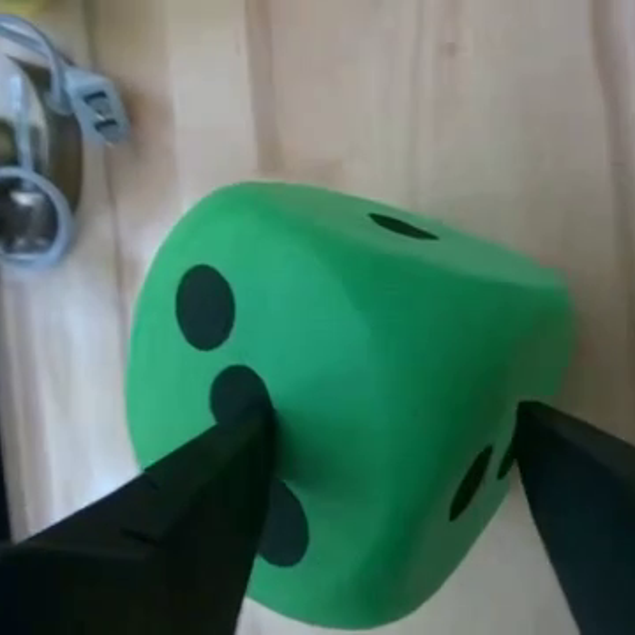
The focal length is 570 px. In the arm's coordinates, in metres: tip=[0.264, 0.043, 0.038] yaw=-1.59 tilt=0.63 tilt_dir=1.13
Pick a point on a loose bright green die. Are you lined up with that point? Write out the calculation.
Loose bright green die: pixel (343, 380)
Going straight down, the gripper lands at: (400, 422)
Error right in the image ≈ 0.005 m (measured in the arm's xy plane; from this camera angle, the point appears left of the landing spot)
Error up in the image ≈ 0.013 m
Image right, in the arm's axes = (cos(yaw), sin(yaw)) = (cos(-1.59), sin(-1.59)) = (-0.019, -1.000)
Image up, in the arm's axes = (-sin(yaw), cos(yaw)) = (1.000, -0.019)
Move = error right × image right + error up × image up = 0.005 × (-0.019, -1.000) + 0.013 × (1.000, -0.019) = (0.013, -0.005) m
New position = tip + move = (0.264, 0.043) + (0.013, -0.005) = (0.277, 0.038) m
Length of the move = √(0.013² + (-0.005)²) = 0.014 m
Lined up (within 0.02 m)? 0.014 < 0.02, so yes
